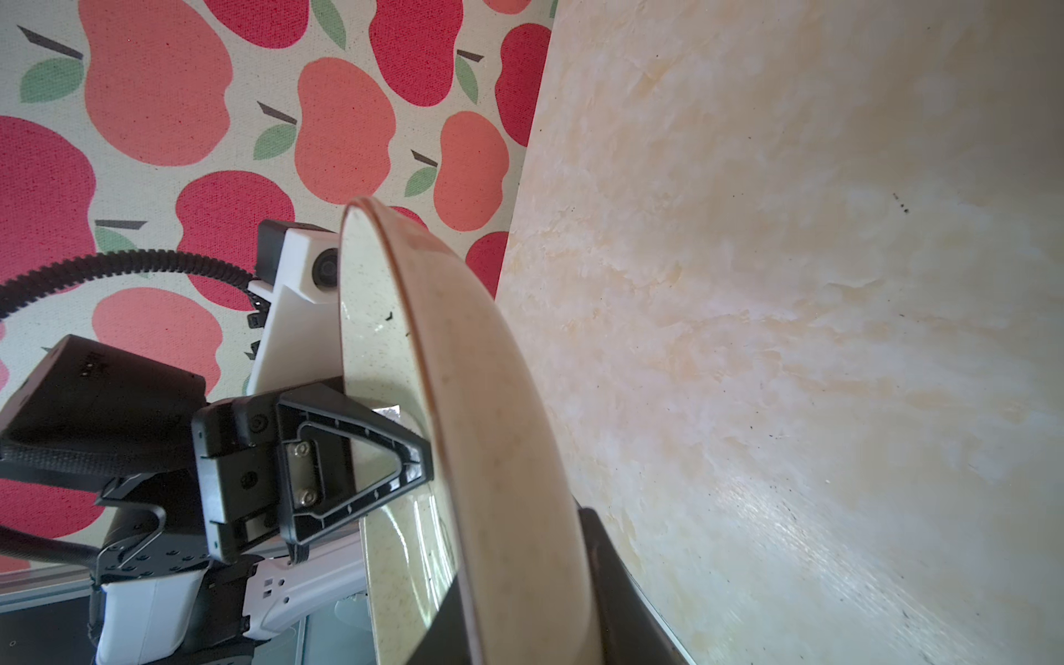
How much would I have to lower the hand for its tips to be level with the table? ~23.7 cm
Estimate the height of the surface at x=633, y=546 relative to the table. ~0.0 cm
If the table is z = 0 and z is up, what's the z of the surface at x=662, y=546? ~0.0 cm
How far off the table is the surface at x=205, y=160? ~42.2 cm
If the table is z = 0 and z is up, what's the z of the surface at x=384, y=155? ~20.8 cm
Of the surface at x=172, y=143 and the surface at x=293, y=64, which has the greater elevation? the surface at x=172, y=143
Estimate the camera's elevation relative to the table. ~28.9 cm
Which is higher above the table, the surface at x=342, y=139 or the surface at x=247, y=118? the surface at x=247, y=118
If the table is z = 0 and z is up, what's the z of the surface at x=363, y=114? ~24.4 cm
